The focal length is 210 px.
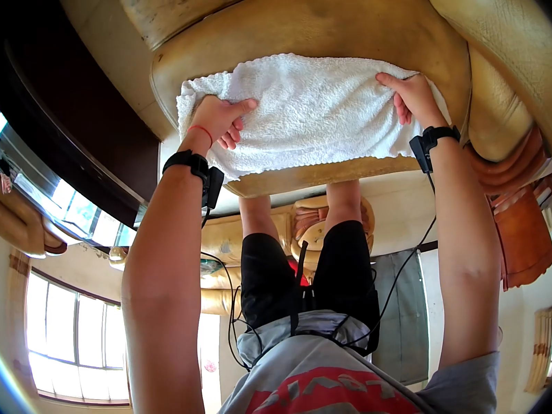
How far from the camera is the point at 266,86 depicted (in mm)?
305

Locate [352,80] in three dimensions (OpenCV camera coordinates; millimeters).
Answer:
(123, -206, 284)

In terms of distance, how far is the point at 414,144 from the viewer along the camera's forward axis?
315 mm

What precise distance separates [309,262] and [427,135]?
3.169ft

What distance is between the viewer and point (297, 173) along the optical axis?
1.692 feet

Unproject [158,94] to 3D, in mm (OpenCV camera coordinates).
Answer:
(-226, -213, 317)

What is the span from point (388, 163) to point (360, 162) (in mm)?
77

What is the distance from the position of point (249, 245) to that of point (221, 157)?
32.8 cm

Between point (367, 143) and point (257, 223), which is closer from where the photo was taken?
point (367, 143)

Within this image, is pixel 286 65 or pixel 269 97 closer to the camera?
pixel 286 65

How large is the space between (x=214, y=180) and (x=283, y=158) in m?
0.175

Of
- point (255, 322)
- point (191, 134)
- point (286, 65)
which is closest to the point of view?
point (286, 65)

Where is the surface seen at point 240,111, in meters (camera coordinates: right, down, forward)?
(-0.065, -0.171, 0.349)

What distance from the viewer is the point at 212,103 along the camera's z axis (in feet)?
1.052

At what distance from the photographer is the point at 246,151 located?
43.3cm

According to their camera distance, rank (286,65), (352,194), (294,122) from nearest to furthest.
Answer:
(286,65) < (294,122) < (352,194)

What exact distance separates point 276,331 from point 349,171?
0.451m

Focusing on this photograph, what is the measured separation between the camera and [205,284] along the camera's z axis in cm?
208.1

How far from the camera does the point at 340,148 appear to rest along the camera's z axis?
0.433 meters

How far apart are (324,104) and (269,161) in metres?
0.176

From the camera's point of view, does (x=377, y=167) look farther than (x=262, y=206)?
No

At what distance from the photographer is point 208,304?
6.709 feet

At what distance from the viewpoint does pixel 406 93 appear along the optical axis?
0.277 meters
